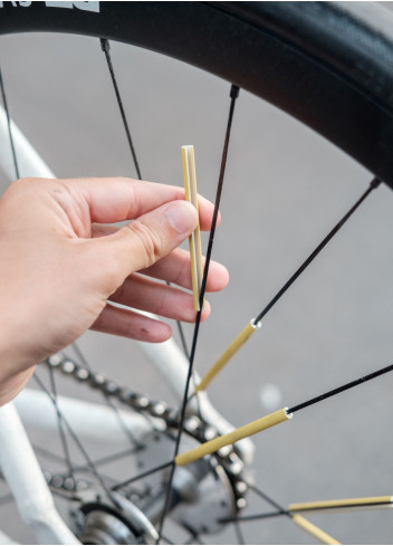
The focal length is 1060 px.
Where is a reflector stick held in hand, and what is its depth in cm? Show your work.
Pixel: (197, 232)
Endpoints: (188, 145), (199, 309)
Apparent size = √((199 - 188)² + (309 - 145)²) = 164 px
True size ≈ 8.2 cm
Depth = focal length × true size / apparent size = 1060 × 8.2 / 164 = 53.0 cm
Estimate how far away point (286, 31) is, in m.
0.445
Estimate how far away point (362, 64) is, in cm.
44.2
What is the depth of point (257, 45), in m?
0.453
